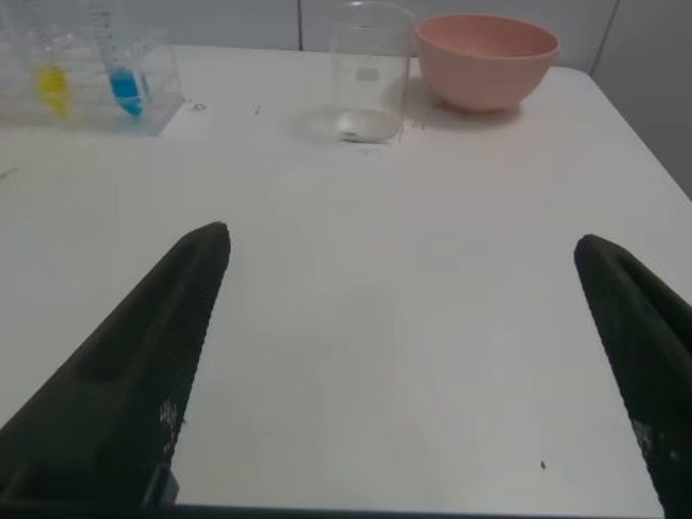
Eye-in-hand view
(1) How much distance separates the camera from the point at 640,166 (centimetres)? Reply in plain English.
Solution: Maybe 43.0 centimeters.
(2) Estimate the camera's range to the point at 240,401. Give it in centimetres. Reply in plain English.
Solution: The depth is 24.2 centimeters.
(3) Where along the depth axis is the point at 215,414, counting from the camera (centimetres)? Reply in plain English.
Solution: 23.7 centimeters, roughly.
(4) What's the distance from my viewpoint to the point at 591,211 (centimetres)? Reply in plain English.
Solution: That's 37.5 centimeters.
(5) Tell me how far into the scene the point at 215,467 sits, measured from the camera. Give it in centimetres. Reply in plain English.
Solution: The point at 215,467 sits about 21.6 centimeters away.
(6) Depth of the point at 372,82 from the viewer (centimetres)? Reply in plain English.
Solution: Its depth is about 42.2 centimeters.
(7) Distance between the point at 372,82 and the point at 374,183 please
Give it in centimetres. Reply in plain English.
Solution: The distance is about 9.8 centimeters.
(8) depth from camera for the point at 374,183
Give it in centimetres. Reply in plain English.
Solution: The point at 374,183 sits about 39.9 centimeters away.
